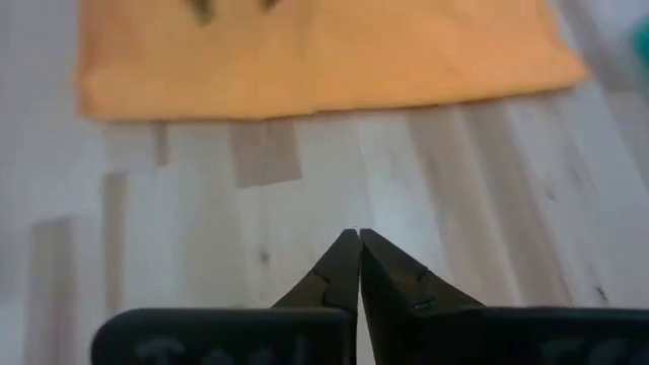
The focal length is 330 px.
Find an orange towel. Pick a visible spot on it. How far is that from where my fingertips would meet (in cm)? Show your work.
Where the fingertips would meet: at (357, 240), depth: about 10.9 cm
Orange towel: at (186, 59), depth: about 26.1 cm
Ahead = object depth - fingertip depth = 26.1 - 10.9 = 15.2 cm
Right of the fingertips: about -12.2 cm
Down from the fingertips: about -11.8 cm
Total distance = sqrt(ahead^2 + right^2 + down^2) = sqrt(15.2^2 + (-12.2)^2 + (-11.8)^2) = 22.8 cm
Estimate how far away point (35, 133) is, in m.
0.240
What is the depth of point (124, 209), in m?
0.230
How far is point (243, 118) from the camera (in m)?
0.254
